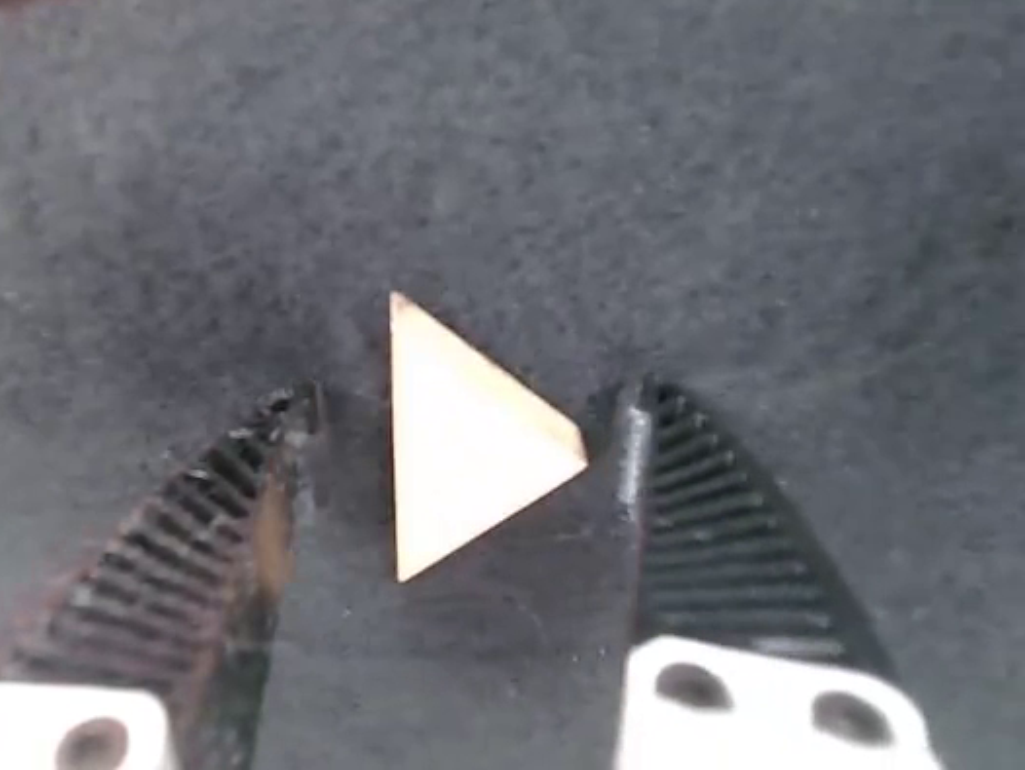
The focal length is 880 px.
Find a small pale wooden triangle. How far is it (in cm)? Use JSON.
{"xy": [480, 447], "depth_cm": 12.1}
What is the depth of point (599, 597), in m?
0.133
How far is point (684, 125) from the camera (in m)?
0.097
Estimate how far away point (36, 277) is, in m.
0.115
